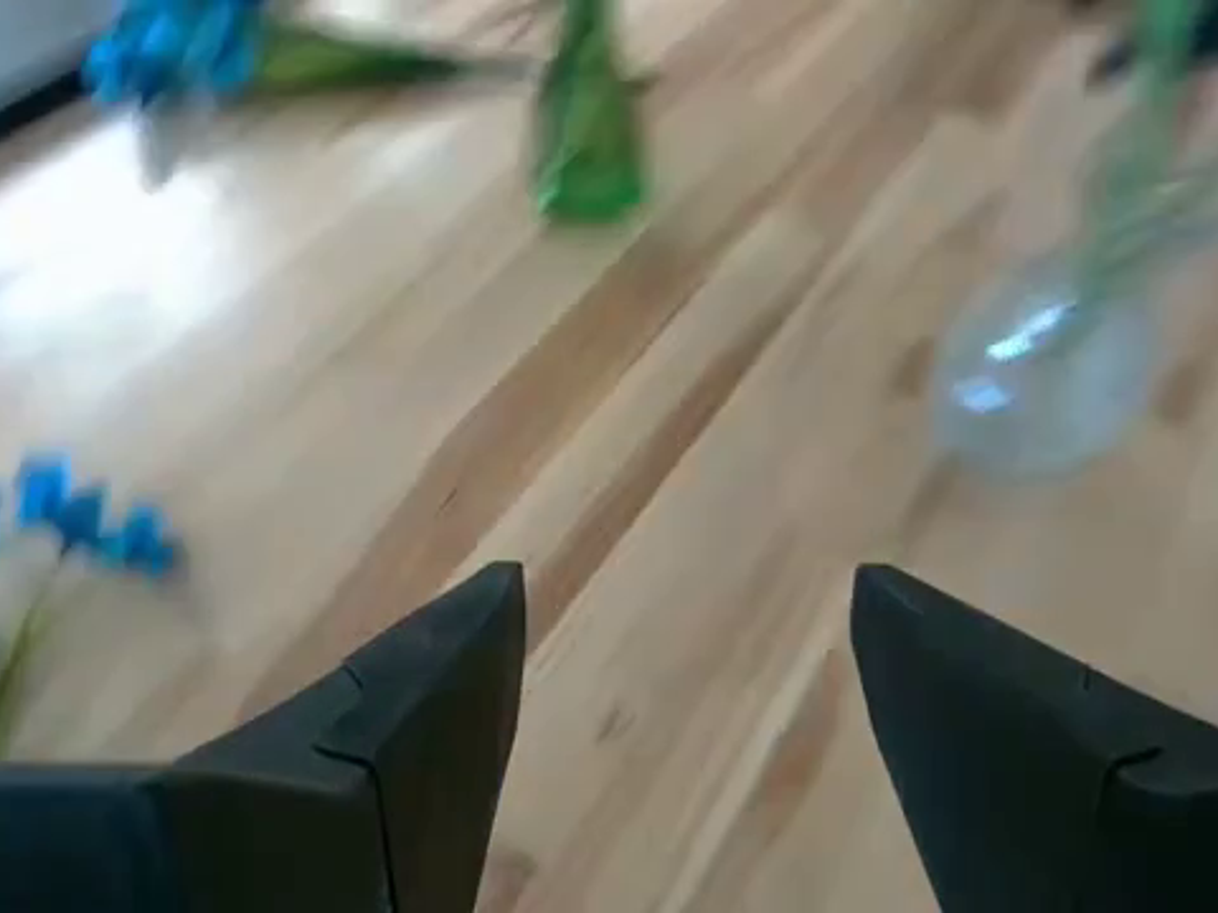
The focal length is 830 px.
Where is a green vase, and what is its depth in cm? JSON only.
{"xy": [587, 123], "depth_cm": 39.8}
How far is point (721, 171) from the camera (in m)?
0.457
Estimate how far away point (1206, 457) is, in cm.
36.1
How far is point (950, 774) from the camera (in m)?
0.083
